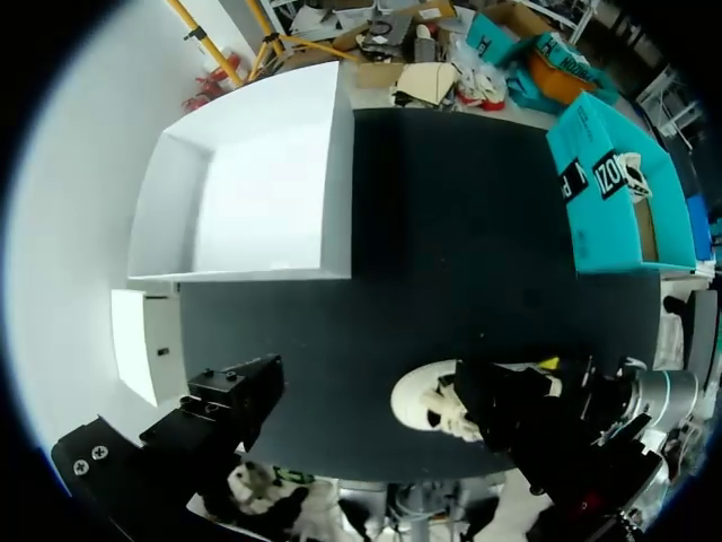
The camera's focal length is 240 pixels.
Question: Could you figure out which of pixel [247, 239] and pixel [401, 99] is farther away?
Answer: Pixel [401, 99]

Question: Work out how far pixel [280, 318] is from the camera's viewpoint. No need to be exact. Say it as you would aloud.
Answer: Thirty-six centimetres

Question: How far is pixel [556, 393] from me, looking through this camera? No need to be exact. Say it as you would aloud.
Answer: Twenty-five centimetres

